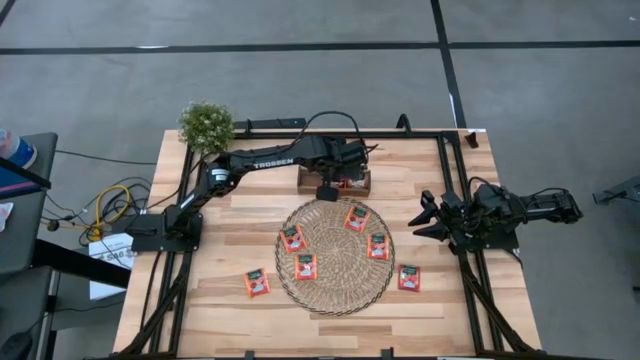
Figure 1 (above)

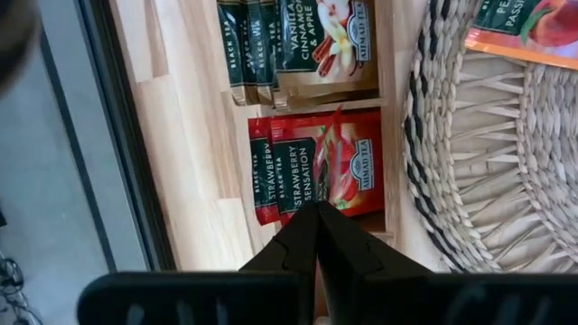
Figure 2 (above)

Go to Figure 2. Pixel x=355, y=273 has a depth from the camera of 60 millimetres.
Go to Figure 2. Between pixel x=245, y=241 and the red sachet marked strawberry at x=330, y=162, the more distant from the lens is pixel x=245, y=241.
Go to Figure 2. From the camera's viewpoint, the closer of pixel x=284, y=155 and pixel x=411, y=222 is pixel x=284, y=155.
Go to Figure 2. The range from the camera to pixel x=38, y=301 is 1940 millimetres.
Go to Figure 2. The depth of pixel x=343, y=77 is 161 millimetres.
